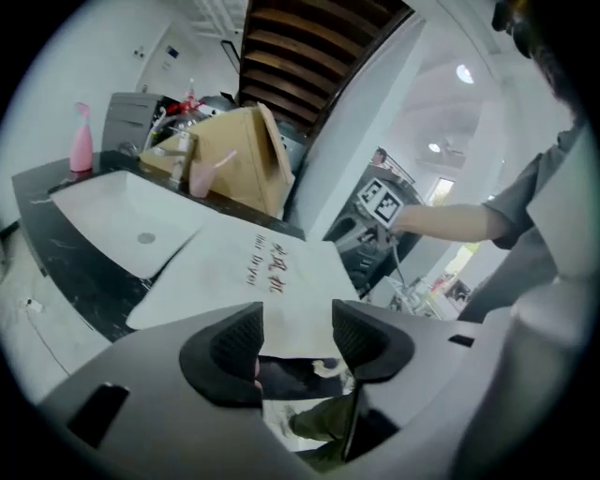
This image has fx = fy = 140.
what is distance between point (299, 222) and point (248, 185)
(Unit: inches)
Approx. 26.0 inches.
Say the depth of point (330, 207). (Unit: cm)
Approx. 74.5 centimeters.
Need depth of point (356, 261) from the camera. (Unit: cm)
Approx. 94.3 centimeters.
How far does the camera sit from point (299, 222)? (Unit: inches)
Approx. 42.8 inches.
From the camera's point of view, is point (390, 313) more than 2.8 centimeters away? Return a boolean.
True
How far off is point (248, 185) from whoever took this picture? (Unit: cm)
Approx. 45.8 centimeters.
